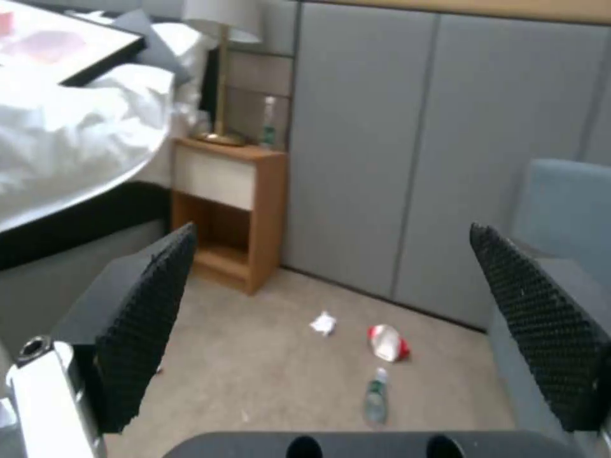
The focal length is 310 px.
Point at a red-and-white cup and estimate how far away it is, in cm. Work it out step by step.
Pixel: (387, 341)
Edges: (371, 346), (404, 339)
Span in pixels = sqrt((404 - 371)^2 + (346 - 339)^2) = 34 px
True span ≈ 11.4 cm
Depth = focal length * true span / span in pixels = 310 * 11.4 / 34 = 103.9 cm
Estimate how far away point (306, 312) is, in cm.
120.9
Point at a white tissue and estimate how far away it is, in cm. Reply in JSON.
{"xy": [323, 323], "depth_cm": 115.3}
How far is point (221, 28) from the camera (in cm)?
117.6
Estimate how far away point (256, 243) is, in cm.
124.4
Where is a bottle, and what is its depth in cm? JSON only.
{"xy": [376, 397], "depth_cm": 81.1}
